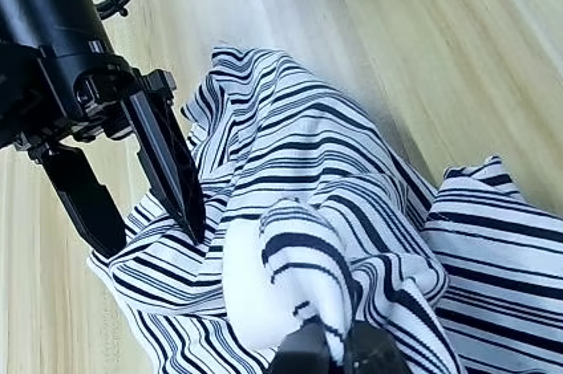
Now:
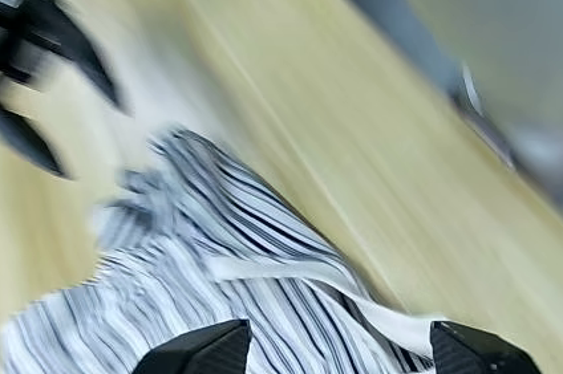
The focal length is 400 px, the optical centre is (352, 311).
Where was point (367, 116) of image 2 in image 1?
out of view
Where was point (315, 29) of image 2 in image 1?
out of view
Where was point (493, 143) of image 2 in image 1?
out of view
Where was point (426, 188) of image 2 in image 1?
out of view
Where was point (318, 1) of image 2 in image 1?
out of view
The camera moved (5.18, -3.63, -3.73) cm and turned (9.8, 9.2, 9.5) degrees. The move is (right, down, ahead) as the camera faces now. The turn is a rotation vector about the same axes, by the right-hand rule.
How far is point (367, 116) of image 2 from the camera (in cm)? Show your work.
Same point in image 1: out of view, so can't triangulate
Depth ≈ 28.4 cm
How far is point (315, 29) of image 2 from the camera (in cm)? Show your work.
Same point in image 1: out of view, so can't triangulate
Depth ≈ 32.6 cm
